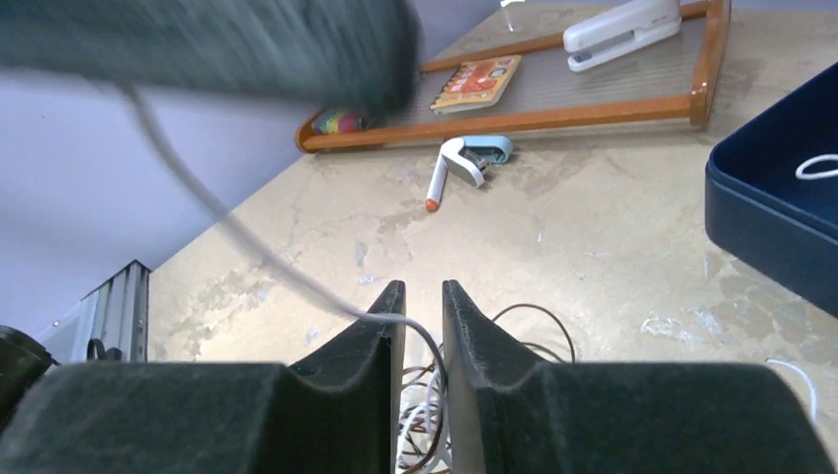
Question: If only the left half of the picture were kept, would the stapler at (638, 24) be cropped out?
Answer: yes

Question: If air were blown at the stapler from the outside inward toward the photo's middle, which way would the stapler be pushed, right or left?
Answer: left

